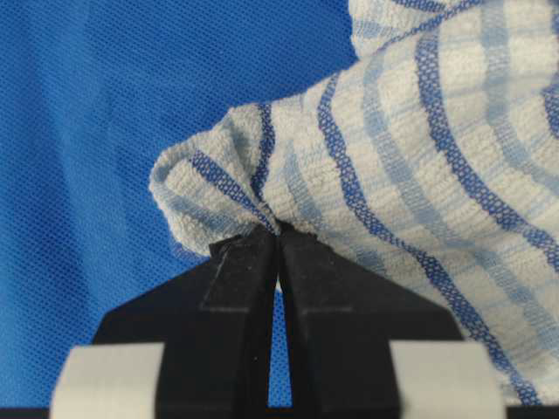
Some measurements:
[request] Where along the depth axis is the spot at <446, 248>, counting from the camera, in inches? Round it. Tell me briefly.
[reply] From where the picture was taken, the spot at <446, 248> is about 6 inches away.
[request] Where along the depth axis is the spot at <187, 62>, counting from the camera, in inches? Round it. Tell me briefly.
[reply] From where the picture was taken, the spot at <187, 62> is about 7 inches away.
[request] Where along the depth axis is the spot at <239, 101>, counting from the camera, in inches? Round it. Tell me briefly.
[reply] From where the picture was taken, the spot at <239, 101> is about 7 inches away.
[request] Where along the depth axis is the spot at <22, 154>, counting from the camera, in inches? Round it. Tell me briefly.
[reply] From where the picture was taken, the spot at <22, 154> is about 7 inches away.
